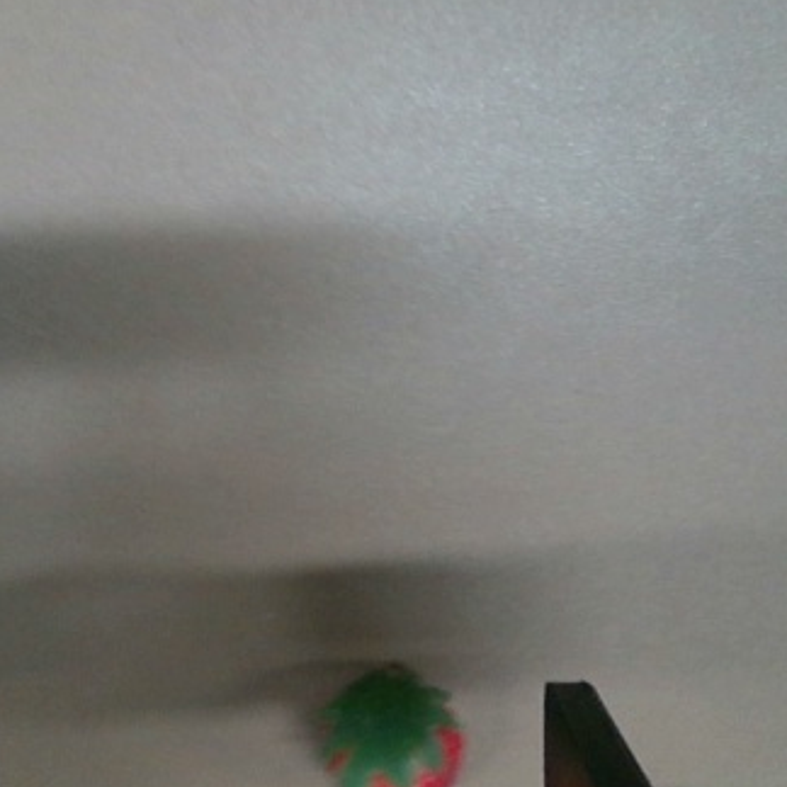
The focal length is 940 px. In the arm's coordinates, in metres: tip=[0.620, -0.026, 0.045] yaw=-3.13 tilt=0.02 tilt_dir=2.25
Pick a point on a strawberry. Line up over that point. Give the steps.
Strawberry: pixel (392, 734)
Going straight down, the gripper lands at: (279, 594)
Offset right in the image ≈ 0.025 m
Offset up in the image ≈ -0.026 m
Image right, in the arm's axes = (cos(yaw), sin(yaw)) = (cos(-3.13), sin(-3.13)) = (-1.000, -0.012)
Image up, in the arm's axes = (-sin(yaw), cos(yaw)) = (0.012, -1.000)
Move = offset right · image right + offset up · image up = 0.025 · (-1.000, -0.012) + (-0.026) · (0.012, -1.000) = (-0.025, 0.026) m
Target = tip + move = (0.620, -0.026) + (-0.025, 0.026) = (0.595, 0.000) m
Length of the move = √((-0.025)² + 0.026²) = 0.036 m
Lined up already (within 0.02 m)? 0.036 ≥ 0.02, so no
